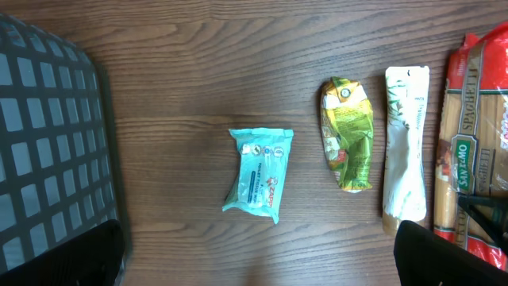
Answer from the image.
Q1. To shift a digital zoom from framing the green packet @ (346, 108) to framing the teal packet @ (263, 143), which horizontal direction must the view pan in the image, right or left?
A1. left

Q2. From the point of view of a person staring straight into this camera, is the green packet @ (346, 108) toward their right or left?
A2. left

